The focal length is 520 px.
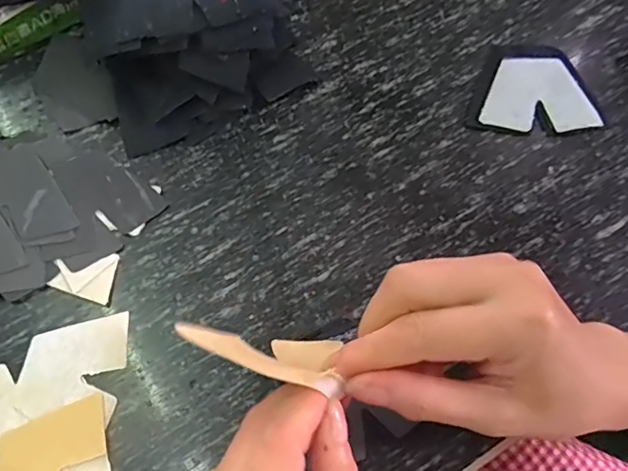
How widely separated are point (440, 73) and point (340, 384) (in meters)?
0.266

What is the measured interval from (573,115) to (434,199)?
0.391 ft

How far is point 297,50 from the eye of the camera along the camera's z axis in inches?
15.32

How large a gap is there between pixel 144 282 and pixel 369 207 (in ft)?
0.501

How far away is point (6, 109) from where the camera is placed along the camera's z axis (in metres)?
0.349

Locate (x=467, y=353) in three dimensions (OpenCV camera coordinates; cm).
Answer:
(5.6, 4.5, 19.7)

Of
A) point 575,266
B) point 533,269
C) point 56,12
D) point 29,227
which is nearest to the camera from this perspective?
point 533,269

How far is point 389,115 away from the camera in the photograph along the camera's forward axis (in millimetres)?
375

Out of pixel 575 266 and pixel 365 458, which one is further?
pixel 575 266

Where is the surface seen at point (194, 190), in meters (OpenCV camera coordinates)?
(-0.080, -0.029, 0.342)

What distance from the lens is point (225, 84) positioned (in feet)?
1.119

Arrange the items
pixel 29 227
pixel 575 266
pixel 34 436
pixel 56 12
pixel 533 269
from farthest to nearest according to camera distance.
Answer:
pixel 56 12 → pixel 575 266 → pixel 29 227 → pixel 34 436 → pixel 533 269

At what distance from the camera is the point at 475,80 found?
1.281 feet

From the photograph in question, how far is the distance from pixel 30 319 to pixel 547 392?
10.97 inches

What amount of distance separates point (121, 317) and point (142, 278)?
0.027 meters

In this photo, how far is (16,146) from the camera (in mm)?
327

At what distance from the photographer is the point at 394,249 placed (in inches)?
13.38

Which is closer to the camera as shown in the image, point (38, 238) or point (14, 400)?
point (14, 400)

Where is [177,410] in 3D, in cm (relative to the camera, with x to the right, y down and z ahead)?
(-8.0, 10.3, 29.0)

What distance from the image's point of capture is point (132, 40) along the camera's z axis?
315 millimetres

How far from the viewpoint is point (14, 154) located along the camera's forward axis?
323mm

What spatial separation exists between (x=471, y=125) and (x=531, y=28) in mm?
97

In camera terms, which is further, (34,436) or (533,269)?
(34,436)
